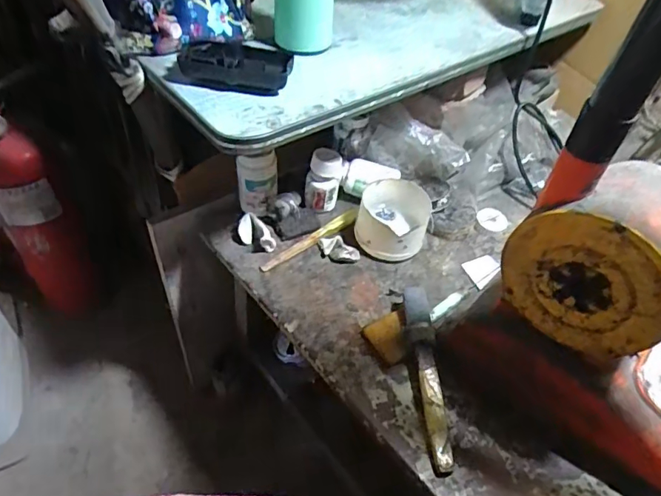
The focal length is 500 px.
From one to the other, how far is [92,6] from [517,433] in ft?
1.890

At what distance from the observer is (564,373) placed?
444 millimetres

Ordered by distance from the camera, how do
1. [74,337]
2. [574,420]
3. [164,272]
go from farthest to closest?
[74,337], [164,272], [574,420]

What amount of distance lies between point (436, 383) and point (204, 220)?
1.181 feet

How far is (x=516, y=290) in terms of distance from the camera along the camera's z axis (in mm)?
441

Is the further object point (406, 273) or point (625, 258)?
point (406, 273)

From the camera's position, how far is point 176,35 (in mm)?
532

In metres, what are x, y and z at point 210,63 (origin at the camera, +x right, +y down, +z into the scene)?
(-0.120, -0.184, 0.494)

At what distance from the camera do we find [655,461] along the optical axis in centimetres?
41.8

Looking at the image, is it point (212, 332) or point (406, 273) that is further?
point (212, 332)

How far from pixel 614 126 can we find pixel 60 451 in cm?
91.6

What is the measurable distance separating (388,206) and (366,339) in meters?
0.197

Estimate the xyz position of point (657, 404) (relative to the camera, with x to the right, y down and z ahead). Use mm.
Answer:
(283, 135, 428)

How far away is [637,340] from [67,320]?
0.969 metres

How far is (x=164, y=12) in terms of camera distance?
528mm

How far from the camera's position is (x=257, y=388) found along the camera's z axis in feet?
2.752

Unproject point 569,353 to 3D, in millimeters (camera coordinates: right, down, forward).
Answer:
(212, 94, 439)

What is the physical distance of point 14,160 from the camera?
0.743 metres

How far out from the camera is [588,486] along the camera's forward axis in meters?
0.451

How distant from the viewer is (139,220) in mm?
870

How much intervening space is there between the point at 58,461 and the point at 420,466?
2.200ft

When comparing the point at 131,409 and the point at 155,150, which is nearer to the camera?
the point at 155,150

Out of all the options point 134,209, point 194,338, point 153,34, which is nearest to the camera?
point 153,34
